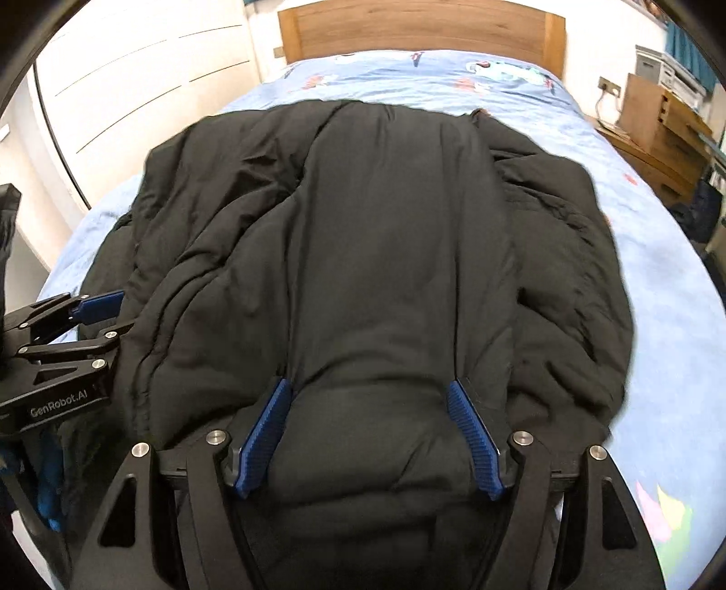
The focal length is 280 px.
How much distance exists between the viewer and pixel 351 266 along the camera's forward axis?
11.7 centimetres

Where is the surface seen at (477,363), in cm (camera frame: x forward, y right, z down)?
(10.4, 4.3, 2.1)

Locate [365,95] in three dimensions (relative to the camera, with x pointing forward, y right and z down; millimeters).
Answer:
(597, -9, -587)

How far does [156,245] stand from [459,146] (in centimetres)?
20.1

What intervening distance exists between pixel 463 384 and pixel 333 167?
120 millimetres

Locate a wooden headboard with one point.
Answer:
(421, 32)

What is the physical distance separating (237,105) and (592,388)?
1194 mm

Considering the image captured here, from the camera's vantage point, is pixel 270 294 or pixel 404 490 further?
pixel 270 294

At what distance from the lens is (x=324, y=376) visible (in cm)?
10.5

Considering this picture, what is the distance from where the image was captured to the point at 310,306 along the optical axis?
115 mm

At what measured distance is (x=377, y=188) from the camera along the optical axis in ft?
0.416

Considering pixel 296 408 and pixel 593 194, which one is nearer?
pixel 296 408

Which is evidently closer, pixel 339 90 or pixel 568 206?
pixel 568 206

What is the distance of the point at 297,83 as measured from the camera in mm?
761

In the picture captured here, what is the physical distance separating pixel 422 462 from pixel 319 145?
15.6 centimetres

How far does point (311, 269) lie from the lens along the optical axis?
0.120 m

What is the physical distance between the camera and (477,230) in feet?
0.403

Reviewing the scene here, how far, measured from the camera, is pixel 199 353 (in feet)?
0.333
